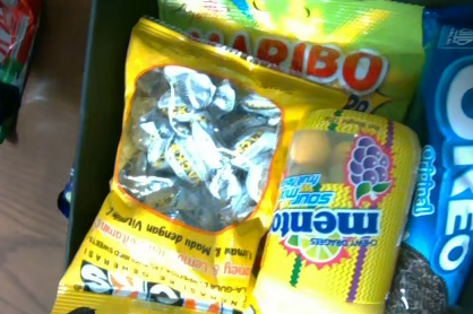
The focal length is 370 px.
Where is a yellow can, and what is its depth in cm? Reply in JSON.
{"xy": [346, 185], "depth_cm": 13.9}
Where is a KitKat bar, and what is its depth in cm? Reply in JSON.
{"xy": [9, 16], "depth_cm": 25.1}
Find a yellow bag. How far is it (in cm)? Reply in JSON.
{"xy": [160, 270], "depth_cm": 16.6}
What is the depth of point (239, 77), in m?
0.169
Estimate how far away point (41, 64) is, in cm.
27.4
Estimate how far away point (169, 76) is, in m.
0.169
